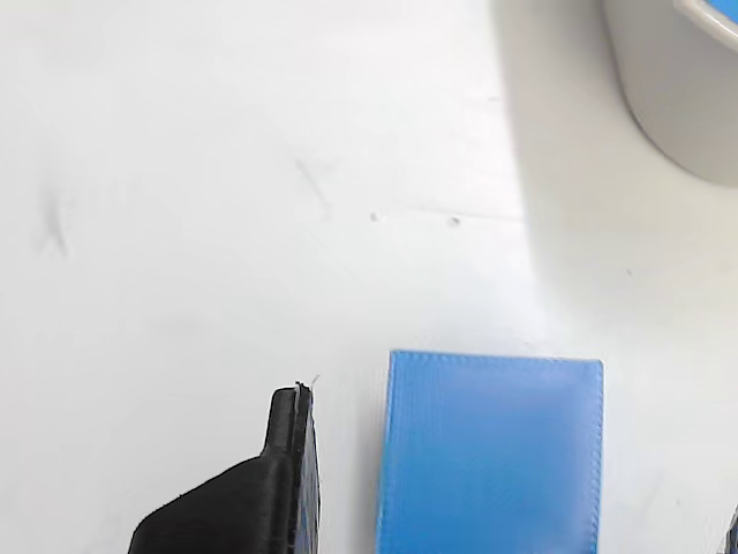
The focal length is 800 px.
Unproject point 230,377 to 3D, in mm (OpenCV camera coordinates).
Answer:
(-46, 28, 223)

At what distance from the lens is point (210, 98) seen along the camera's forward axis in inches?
10.18

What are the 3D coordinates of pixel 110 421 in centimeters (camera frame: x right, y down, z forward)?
(-8.3, 4.2, 21.8)

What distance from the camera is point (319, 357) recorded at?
0.738 ft

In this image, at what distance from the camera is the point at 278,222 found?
241mm

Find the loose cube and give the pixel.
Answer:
(490, 454)

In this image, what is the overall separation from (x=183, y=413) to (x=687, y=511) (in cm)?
14.8

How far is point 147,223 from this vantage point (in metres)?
0.24

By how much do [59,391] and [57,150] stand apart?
0.286 ft

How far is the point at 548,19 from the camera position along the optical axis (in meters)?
0.27

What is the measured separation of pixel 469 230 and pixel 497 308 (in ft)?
0.09

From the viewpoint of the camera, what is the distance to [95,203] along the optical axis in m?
0.24

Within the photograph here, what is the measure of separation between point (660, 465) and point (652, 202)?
0.08m

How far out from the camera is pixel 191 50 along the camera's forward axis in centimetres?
26.6

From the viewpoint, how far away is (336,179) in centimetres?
24.6
